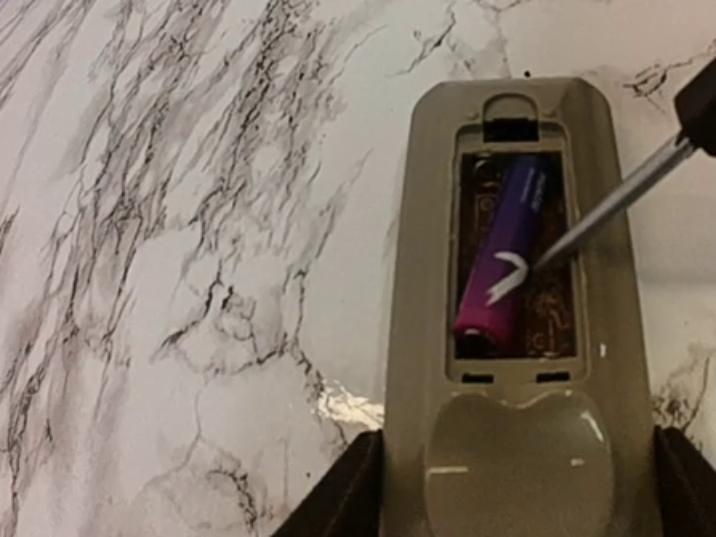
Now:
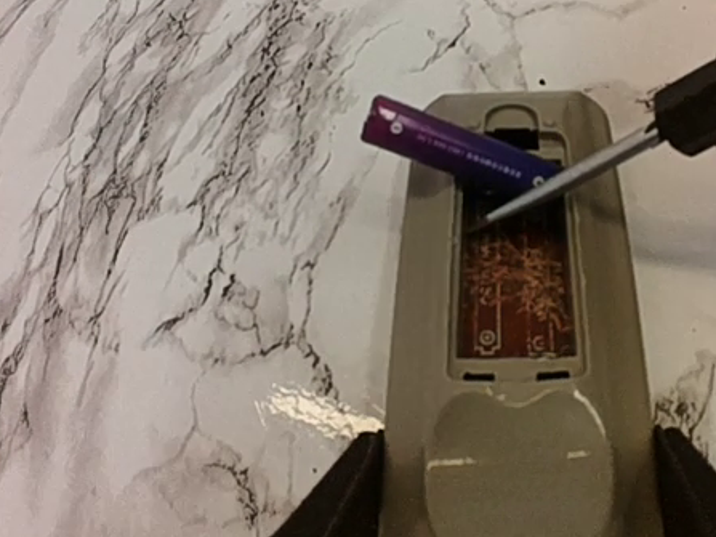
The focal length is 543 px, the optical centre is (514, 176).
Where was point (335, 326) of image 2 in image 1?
[326, 332]
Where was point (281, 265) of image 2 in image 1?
[275, 275]
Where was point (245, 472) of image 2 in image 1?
[245, 477]
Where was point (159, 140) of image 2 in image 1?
[163, 160]
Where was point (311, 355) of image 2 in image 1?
[304, 362]
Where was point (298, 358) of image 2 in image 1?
[292, 365]
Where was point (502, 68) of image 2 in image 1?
[487, 63]
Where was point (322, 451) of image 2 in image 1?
[316, 456]
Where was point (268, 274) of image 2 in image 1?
[263, 285]
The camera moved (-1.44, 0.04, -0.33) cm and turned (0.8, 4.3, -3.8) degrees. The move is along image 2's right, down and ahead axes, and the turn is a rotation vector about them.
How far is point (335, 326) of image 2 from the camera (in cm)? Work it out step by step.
Match in image 1: (326, 332)
Lens distortion: too large to triangulate
Estimated depth ~ 12.2 cm
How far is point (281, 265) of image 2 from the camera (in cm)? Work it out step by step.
Match in image 1: (275, 275)
Lens distortion: too large to triangulate
Estimated depth ~ 13.1 cm
